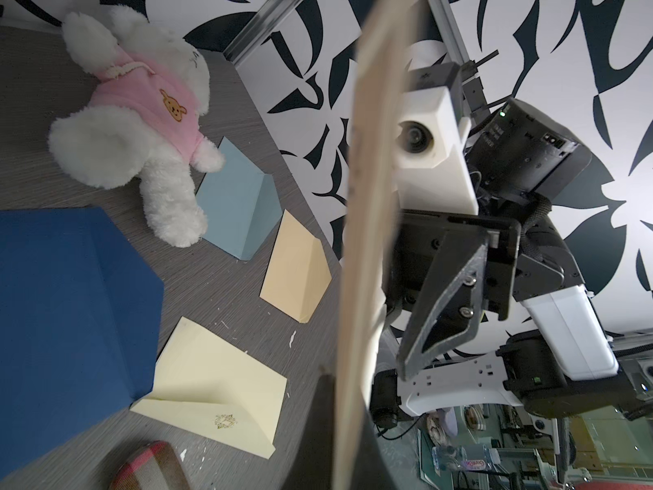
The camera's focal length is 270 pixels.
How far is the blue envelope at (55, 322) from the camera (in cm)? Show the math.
True span ~ 21.7 cm
Edges: (29, 211), (82, 431)
Apparent span = sqrt((82 - 29)**2 + (431 - 211)**2) = 226 px
Distance = focal length * true span / apparent span = 270 * 21.7 / 226 = 25.9 cm
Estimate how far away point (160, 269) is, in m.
0.378
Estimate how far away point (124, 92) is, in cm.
32.2
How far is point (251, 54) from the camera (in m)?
0.695
